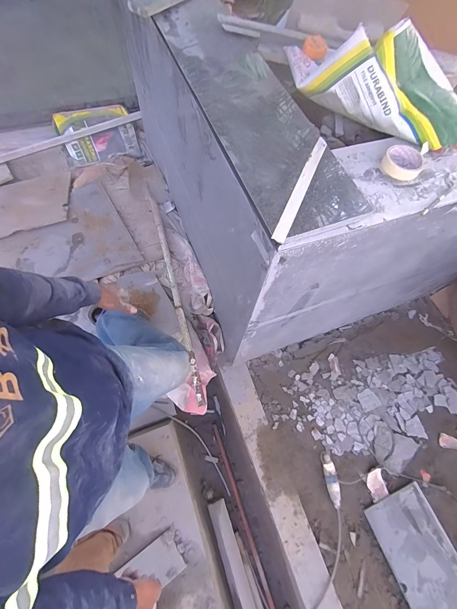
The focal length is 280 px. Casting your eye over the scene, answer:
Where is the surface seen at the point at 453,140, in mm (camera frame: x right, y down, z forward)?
(513, -373, 646)

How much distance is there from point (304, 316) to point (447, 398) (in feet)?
2.970

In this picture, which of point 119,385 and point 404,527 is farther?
point 404,527

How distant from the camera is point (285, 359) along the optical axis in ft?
4.558

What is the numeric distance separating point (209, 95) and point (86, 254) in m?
0.949

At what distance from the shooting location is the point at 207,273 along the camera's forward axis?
140.4 centimetres

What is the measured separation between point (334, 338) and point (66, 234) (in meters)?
1.418

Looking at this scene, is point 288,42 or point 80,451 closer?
point 80,451

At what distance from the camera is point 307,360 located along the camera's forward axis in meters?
1.395

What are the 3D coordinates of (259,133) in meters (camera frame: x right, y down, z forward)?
(0.070, -0.382, 0.635)

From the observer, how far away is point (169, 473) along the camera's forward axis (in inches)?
45.92

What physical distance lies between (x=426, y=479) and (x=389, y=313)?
749 mm

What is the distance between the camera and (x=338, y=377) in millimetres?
1353

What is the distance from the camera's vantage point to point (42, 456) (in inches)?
10.74

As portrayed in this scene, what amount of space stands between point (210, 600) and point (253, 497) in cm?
38.5

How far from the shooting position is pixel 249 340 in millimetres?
1053

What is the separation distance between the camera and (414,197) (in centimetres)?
60.8

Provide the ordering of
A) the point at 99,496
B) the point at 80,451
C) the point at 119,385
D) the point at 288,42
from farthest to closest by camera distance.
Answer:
the point at 288,42 > the point at 119,385 > the point at 99,496 > the point at 80,451

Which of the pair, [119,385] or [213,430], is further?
[213,430]

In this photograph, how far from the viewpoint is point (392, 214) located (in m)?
0.586

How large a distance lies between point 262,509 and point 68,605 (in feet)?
3.800

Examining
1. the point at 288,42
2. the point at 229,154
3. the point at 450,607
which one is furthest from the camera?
the point at 450,607

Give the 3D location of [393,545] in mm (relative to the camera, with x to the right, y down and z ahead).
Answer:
(623, 911, 1073)
